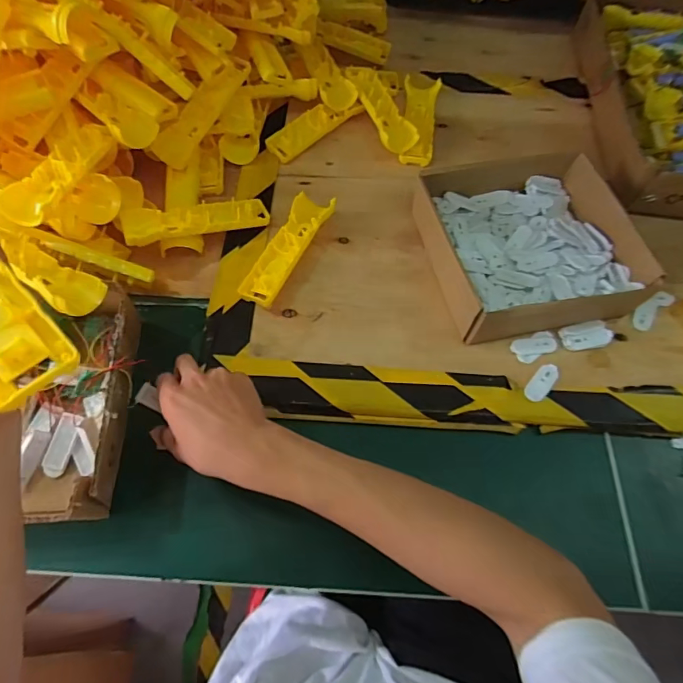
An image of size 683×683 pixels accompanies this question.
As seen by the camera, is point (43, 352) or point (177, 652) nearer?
point (43, 352)

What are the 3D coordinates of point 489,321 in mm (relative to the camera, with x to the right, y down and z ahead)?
(148, -20, 464)

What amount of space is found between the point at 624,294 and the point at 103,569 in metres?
0.55

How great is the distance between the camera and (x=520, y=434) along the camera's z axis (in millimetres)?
470

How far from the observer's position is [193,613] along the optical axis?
40.16 inches

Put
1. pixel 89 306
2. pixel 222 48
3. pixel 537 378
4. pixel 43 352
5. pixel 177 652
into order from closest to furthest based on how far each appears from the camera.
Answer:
pixel 43 352, pixel 89 306, pixel 537 378, pixel 222 48, pixel 177 652

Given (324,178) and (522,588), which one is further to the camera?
(324,178)

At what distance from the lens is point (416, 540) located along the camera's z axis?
0.35 m

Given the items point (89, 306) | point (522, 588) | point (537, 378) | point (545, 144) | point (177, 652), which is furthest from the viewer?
point (177, 652)

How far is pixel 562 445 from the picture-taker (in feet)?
1.53

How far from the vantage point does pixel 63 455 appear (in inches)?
16.79

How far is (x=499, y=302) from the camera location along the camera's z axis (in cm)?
49.9

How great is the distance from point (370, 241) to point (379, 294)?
8.1 centimetres

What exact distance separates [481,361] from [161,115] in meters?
0.46

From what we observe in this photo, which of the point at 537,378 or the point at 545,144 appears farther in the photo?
the point at 545,144

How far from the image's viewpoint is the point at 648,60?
0.64m

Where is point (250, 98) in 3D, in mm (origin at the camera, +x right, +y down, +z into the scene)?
(-120, -320, 601)

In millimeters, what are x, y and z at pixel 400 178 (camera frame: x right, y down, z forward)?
(79, -217, 612)

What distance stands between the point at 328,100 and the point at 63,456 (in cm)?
55.1

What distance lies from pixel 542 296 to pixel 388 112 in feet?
1.06

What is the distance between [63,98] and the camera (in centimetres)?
50.6

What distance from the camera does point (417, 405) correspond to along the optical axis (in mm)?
471

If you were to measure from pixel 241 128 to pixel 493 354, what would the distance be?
433 millimetres
